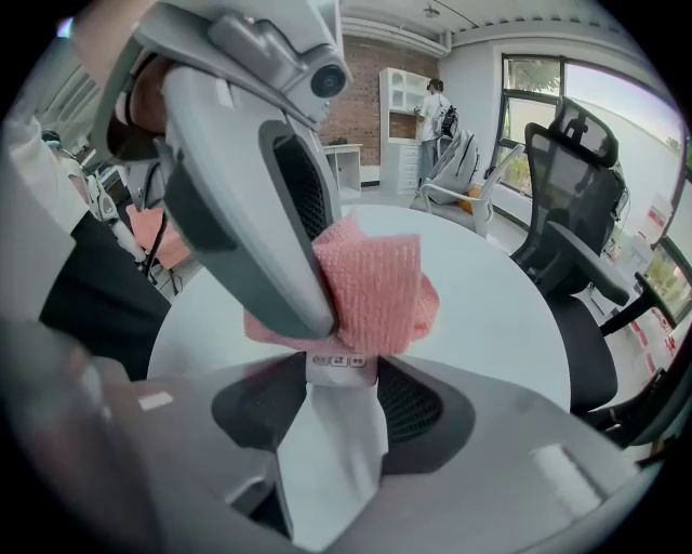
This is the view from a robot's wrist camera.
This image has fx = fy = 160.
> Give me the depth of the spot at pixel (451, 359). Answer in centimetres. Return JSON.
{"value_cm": 11.1}
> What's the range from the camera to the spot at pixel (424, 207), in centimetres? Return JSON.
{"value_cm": 88.7}
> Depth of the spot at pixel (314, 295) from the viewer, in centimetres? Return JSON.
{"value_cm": 6.6}
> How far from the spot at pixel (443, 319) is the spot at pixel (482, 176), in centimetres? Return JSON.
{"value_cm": 353.5}
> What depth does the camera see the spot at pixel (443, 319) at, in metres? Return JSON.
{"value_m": 0.138}
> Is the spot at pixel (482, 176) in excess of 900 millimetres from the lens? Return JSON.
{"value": true}
